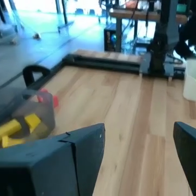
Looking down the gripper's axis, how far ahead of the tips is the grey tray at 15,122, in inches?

10.7

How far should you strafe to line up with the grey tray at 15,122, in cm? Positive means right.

-26.5

